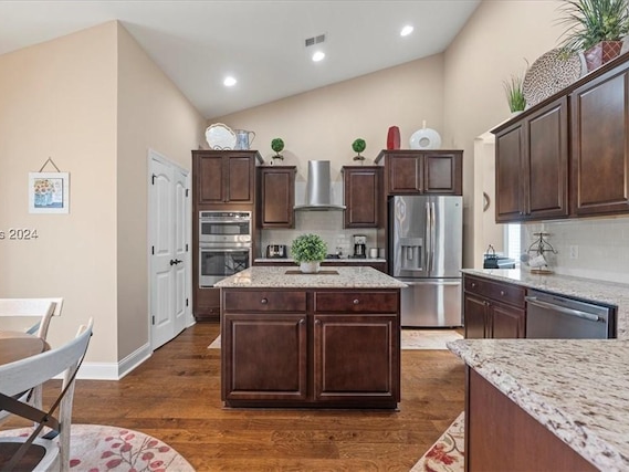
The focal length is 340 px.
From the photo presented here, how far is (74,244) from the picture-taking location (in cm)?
293

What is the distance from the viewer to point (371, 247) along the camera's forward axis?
5420 mm

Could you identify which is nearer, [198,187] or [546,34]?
[546,34]

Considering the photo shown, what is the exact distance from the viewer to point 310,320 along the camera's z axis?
2.39m

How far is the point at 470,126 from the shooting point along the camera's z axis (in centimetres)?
469

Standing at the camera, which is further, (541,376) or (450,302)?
(450,302)

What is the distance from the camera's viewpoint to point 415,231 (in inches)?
183

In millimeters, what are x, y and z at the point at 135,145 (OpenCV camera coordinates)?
(-1766, -891, 3266)

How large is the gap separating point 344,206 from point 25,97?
12.5 feet

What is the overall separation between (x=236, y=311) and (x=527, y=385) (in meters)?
1.97

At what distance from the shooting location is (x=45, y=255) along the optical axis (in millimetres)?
2929

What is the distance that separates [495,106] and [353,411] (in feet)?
12.3

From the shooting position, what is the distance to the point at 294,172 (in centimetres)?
514

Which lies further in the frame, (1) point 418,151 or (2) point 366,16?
(1) point 418,151

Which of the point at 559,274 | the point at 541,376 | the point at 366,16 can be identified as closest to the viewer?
the point at 541,376

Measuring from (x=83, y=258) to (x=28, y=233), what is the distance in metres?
0.54

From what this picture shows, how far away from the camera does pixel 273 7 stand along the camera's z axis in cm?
318

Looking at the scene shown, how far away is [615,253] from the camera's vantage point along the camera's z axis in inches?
95.0

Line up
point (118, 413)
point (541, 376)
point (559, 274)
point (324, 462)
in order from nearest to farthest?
point (541, 376), point (324, 462), point (118, 413), point (559, 274)

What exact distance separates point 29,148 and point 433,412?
13.1 feet

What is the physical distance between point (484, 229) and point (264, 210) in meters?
3.11

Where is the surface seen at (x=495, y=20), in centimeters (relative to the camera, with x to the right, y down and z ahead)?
(213, -254, 404)

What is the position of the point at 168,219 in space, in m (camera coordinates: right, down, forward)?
(-1.80, -0.20, 4.09)
